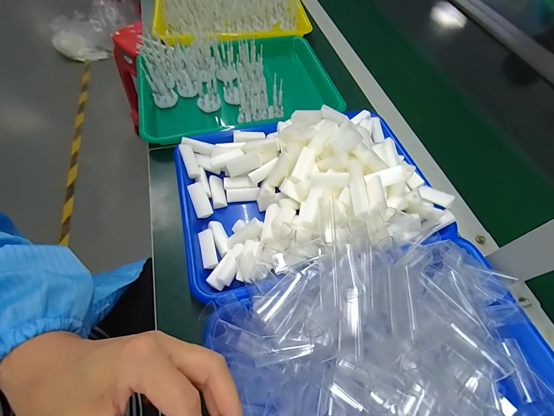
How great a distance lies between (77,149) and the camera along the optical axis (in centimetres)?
120.7

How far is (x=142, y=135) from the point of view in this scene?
1.320 ft

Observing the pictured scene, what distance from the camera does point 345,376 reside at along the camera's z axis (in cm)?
25.4

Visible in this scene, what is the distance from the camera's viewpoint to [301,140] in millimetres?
370

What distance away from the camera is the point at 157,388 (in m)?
0.163

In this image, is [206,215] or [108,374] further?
[206,215]

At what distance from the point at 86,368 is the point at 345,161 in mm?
300

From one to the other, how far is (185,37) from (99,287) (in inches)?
19.14

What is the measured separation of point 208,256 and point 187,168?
0.418 feet

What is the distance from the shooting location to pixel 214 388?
185 millimetres

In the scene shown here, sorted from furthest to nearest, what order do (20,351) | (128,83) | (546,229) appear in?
(128,83)
(546,229)
(20,351)

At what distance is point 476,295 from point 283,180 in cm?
25.4

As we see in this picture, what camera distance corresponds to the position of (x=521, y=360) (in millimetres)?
279

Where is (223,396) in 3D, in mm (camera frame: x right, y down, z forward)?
(-36, 125, 184)

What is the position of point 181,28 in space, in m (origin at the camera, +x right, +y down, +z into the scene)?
(-0.196, -0.369, 0.568)

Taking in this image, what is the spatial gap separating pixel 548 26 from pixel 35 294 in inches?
73.65

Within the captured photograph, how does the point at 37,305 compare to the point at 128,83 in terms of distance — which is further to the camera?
the point at 128,83

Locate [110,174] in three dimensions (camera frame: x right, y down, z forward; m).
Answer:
(-0.707, -0.142, 1.174)

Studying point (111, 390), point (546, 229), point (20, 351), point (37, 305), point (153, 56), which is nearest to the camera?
point (111, 390)

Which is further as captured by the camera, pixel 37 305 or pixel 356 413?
pixel 356 413

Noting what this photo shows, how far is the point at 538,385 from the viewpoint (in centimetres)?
27.1

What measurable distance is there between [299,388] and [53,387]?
18.2 cm

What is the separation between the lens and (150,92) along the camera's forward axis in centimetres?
46.4
